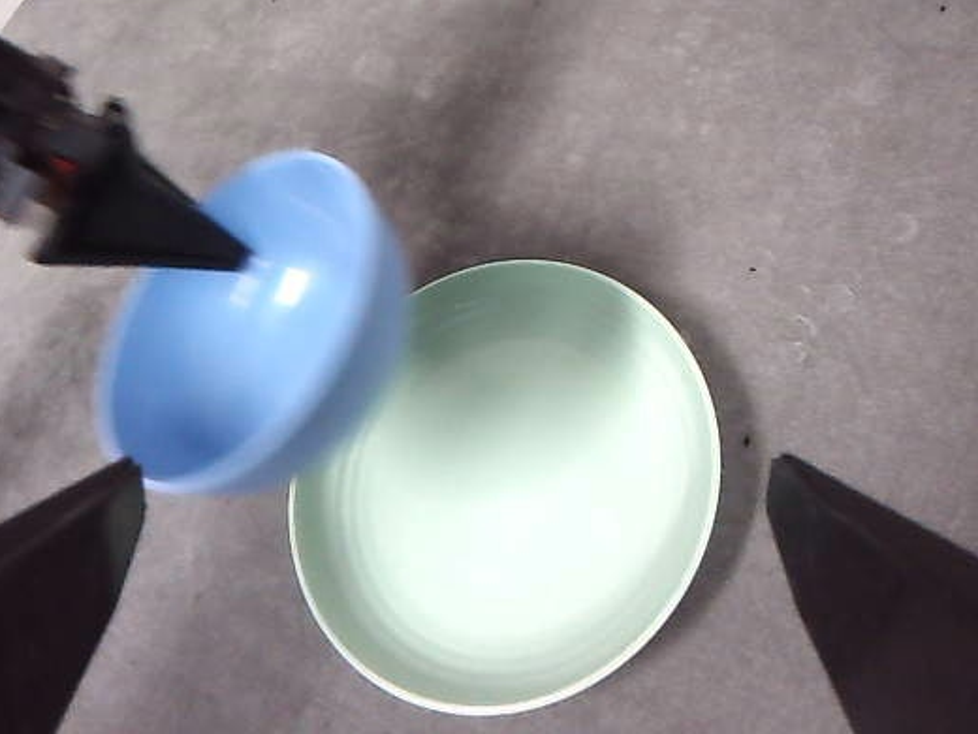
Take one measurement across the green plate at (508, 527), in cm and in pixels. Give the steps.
Real span: about 19.3 cm
Edges: (390, 690), (642, 300)
Apparent span = sqrt((642 - 390)^2 + (690 - 300)^2) = 464 px
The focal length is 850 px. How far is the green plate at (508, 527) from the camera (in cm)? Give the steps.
Depth = focal length * real span / apparent span = 850 * 19.3 / 464 = 35.4 cm
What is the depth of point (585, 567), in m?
0.350
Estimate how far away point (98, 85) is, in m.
0.695
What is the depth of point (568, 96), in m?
0.486
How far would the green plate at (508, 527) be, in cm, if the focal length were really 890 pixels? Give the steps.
Depth = focal length * real span / apparent span = 890 * 19.3 / 464 = 37.0 cm
